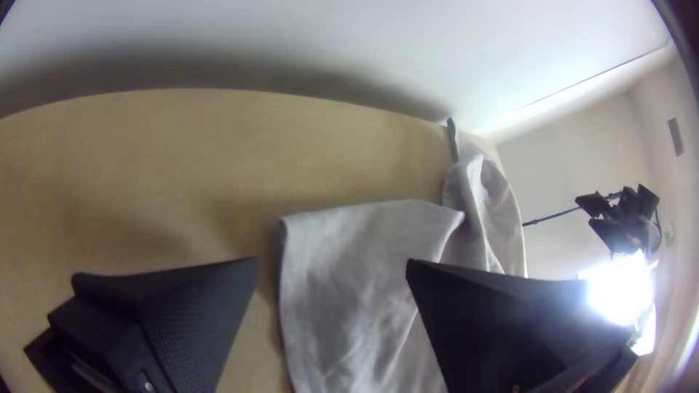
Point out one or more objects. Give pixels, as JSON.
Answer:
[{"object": "studio light", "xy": [619, 221]}]

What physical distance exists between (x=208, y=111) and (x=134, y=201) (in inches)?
2.74

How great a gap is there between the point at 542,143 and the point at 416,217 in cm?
165.0

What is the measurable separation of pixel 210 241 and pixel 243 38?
8.90 inches

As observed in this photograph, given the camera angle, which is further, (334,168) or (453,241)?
(453,241)

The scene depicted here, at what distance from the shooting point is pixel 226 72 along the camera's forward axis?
0.263 m

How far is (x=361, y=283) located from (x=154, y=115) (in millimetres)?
162

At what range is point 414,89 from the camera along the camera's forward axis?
465 millimetres

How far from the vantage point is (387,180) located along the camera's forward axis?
224 millimetres

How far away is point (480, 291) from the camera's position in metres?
0.061

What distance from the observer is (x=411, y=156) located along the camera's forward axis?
264mm

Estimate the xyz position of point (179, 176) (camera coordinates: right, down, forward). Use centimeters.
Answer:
(-8.0, -1.3, 11.4)

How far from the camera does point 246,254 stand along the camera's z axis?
5.02 inches

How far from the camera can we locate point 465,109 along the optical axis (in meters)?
0.658

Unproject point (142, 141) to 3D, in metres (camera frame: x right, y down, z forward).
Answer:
(-0.101, -0.032, 0.104)

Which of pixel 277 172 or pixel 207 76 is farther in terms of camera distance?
pixel 207 76

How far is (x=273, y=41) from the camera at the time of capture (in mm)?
243

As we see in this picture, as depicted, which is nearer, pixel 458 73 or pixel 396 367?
pixel 396 367
